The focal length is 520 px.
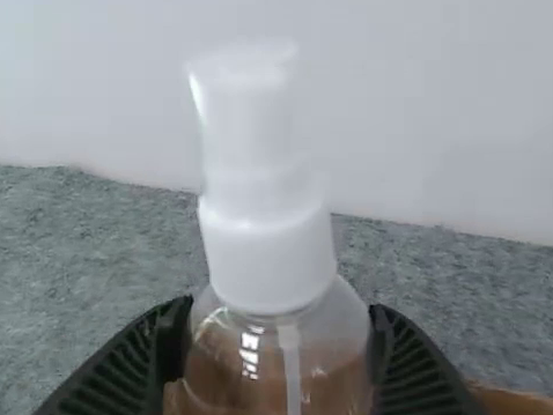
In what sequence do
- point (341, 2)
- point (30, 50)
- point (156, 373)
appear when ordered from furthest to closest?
point (30, 50)
point (341, 2)
point (156, 373)

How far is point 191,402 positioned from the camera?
11.5 centimetres

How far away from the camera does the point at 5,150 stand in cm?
40.3

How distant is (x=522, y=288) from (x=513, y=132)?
8.0cm

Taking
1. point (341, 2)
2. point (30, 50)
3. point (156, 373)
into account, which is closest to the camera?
point (156, 373)

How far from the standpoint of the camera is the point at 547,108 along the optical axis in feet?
0.787

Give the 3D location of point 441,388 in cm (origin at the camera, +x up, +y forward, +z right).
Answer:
(-3.3, 9.7, 3.0)

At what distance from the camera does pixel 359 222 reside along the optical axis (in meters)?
0.329

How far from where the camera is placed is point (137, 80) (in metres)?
0.310

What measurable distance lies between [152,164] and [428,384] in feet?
0.952

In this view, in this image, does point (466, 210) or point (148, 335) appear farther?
point (466, 210)

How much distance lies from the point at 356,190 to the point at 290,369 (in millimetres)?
220

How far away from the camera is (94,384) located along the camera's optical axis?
9.5cm

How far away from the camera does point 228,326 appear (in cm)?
11.0

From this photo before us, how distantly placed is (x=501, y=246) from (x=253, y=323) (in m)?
0.232

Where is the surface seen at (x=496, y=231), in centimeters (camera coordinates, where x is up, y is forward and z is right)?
(-1.4, 30.4, 12.4)

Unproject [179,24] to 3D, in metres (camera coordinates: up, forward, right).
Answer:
(0.095, 0.271, -0.050)

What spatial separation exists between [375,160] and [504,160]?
0.065 metres

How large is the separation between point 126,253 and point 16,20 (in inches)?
6.10

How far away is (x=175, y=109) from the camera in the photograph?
0.318m

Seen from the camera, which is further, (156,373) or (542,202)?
(542,202)

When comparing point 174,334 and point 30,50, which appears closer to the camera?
point 174,334

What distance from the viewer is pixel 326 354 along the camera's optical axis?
4.28 inches
